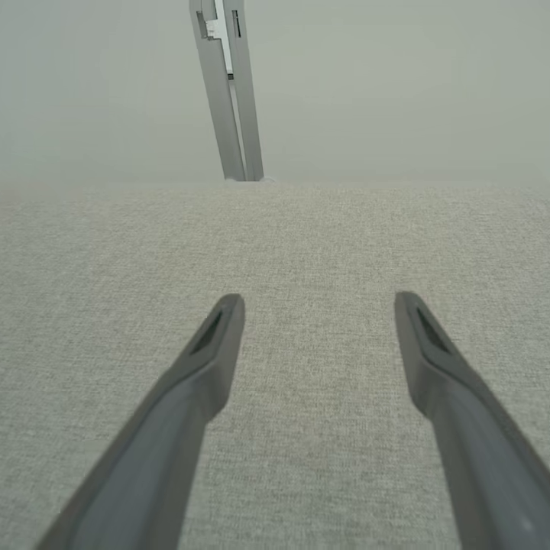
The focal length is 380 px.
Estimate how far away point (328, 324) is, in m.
0.210
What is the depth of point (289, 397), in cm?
17.5
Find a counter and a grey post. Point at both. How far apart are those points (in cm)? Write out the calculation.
Counter: pixel (312, 230), depth ≈ 29.2 cm
Grey post: pixel (228, 92), depth ≈ 61.7 cm
Gap across the image ≈ 29.5 cm
Depth gap = 61.7 − 29.2 = 32.5 cm
Distance = √(gap across the image² + depth gap²) = √(29.5² + 32.5²) = 43.9 cm
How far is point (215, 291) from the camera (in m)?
0.235
